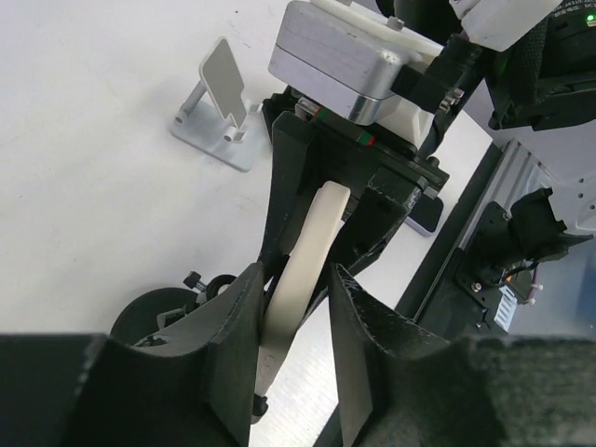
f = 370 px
Relative to the jaws, the side-to-side position of the phone at pixel x=423, y=219 is 18.6 cm to the right.
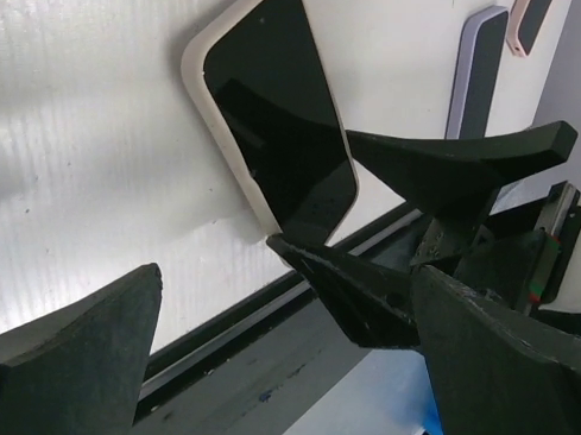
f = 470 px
Relative to the jaws, the side-to-side position of the phone at pixel x=254, y=79 is 1.4 cm to the left.
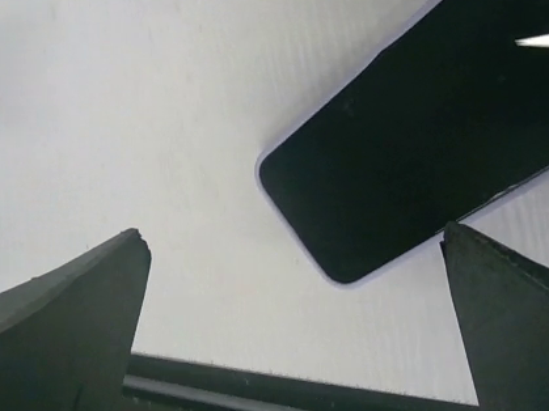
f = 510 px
Relative to the jaws, the side-to-side position of the phone at pixel x=503, y=83 is 7.3 cm to the right.
